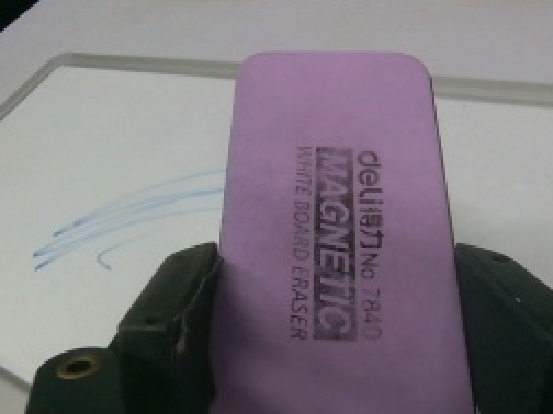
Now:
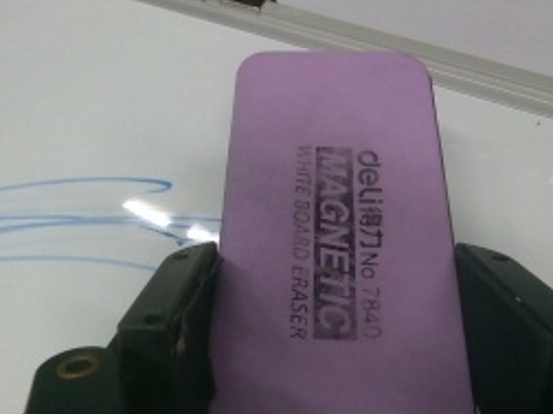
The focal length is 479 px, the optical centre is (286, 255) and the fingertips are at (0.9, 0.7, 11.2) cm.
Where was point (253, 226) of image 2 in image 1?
[297, 156]
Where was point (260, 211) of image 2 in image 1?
[289, 142]
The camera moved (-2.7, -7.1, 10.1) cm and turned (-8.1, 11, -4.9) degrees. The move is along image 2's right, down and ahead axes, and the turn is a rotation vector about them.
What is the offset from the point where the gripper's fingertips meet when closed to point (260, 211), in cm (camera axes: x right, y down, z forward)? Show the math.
Same point in image 1: (289, 142)
Lens distortion: small
Without the rotation = (289, 142) rotated by (8.1, -11, 4.9) degrees = (207, 62)
Shift in y = 62 − 211 = -149 px
Pixels from centre = 62 − 255 = -193 px
Depth = (focal length × move down − pixels from centre × move ahead) ÷ shift = (479 × (-7.1) − (-193) × 10.1) ÷ (-149) = (-3400.9 − (-1949.3)) ÷ (-149) = -1451.6 ÷ (-149) = 9.7 cm
Right of the camera = (x − centre x) × depth ÷ focal length = (260 − 286) × 9.7 ÷ 479 = -0.5 cm
Down from the camera = (y − centre y) × depth ÷ focal length = (211 − 255) × 9.7 ÷ 479 = -0.9 cm
From the fingertips = (right, down, depth) − fingertips = (-0.5, -0.9, 9.7) − (0.9, 0.7, 11.2) = (-1.4, -1.6, -1.5) cm
Is that point where the fingertips would close? no
